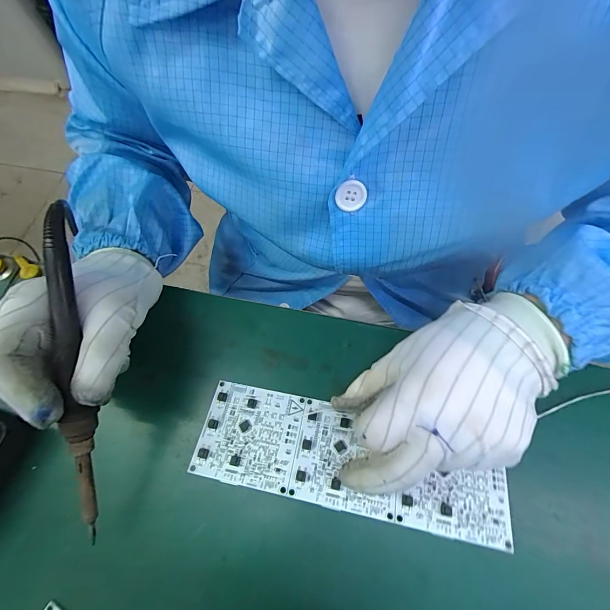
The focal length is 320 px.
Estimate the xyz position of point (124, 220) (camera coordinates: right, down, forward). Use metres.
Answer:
(-0.149, -0.070, 0.264)

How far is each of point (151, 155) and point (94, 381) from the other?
0.238m

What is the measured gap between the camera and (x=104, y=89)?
265 millimetres

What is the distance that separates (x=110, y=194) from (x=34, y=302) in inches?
4.80

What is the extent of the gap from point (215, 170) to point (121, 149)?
13.5cm

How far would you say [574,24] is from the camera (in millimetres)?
137

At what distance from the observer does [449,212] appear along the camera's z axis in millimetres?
196

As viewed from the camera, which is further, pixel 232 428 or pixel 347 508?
pixel 232 428

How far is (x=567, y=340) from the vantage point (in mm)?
189

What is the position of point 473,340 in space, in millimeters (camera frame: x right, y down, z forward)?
(100, 21, 189)

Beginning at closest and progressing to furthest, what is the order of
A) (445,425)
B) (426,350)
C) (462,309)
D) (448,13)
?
1. (448,13)
2. (445,425)
3. (426,350)
4. (462,309)

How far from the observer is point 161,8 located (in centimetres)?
16.5

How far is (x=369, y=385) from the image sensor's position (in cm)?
22.3

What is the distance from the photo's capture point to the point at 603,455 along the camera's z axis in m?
0.224

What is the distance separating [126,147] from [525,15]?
1.034 feet

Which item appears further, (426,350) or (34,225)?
(34,225)

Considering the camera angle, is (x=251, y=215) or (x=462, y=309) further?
(x=251, y=215)

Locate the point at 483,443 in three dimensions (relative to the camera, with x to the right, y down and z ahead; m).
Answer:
(0.095, 0.074, 0.170)

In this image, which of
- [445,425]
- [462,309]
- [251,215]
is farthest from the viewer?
[251,215]

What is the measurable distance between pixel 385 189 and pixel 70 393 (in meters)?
0.220

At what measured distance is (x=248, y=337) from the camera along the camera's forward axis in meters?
0.269

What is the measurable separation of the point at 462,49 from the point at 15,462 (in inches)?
14.73

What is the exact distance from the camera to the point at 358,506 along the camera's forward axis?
208 mm
